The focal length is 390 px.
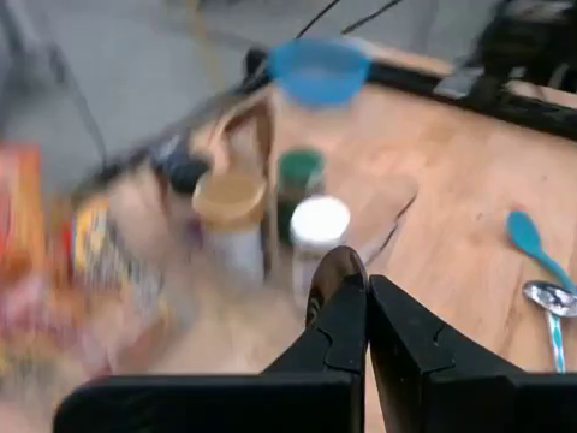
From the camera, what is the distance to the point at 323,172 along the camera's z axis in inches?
14.19

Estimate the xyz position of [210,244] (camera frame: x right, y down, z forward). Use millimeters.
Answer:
(-65, 24, 338)

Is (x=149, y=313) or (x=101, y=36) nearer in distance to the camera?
(x=149, y=313)

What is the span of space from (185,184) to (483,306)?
1.002 feet

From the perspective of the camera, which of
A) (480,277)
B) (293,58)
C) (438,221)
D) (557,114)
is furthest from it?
(293,58)

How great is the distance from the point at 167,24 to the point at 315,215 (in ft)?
11.51

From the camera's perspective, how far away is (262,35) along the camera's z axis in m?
3.14

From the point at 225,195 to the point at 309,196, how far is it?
8.2cm

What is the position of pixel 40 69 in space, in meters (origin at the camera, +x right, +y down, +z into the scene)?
(-1.593, -0.951, 2.661)

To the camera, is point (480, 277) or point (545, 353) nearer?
point (545, 353)

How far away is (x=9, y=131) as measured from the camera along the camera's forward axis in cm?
215.2

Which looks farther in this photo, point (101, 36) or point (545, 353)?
point (101, 36)

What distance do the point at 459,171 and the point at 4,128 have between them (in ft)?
7.95

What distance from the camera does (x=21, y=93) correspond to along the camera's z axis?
2.44 metres

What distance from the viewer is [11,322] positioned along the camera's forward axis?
257 millimetres

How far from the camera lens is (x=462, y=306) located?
370mm

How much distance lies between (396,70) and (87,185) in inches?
21.82

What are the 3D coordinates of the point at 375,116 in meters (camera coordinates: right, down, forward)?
(0.144, -0.165, 0.631)

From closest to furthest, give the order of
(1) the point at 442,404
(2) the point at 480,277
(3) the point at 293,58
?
(1) the point at 442,404 < (2) the point at 480,277 < (3) the point at 293,58

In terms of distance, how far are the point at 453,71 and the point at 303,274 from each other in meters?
0.58

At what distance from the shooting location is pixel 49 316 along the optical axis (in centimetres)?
26.9

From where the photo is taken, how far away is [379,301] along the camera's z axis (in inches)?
3.35

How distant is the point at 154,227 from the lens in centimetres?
45.4
